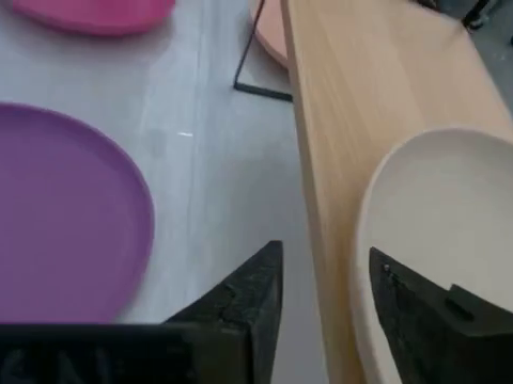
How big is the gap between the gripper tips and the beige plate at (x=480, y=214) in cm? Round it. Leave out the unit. 13
